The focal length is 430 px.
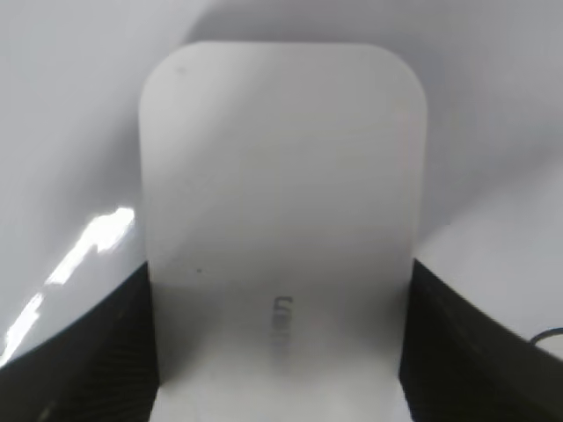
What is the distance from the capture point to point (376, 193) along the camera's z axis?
0.10 metres

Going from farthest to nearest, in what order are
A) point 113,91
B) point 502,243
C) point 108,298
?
1. point 502,243
2. point 113,91
3. point 108,298

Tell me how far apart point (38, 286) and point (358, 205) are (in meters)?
0.12

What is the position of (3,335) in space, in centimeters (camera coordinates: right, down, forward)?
(-9.9, 5.0, 15.3)

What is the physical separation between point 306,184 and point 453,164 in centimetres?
7.6

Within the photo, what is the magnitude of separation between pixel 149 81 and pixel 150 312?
0.05 meters

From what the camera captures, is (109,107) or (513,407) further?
(109,107)

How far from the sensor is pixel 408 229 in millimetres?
100

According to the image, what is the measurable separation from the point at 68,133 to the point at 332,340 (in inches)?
3.92

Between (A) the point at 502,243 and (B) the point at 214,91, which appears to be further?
(A) the point at 502,243

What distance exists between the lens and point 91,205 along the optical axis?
0.466 feet

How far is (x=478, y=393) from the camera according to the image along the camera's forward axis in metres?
0.07

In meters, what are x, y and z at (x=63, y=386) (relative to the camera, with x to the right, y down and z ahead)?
(-0.032, 0.028, 0.064)

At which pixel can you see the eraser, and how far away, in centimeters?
(281,158), 9.5 centimeters

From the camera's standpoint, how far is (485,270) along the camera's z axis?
165mm

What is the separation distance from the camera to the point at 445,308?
90 mm

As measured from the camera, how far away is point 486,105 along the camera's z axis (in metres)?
0.14

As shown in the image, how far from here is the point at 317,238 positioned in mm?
99
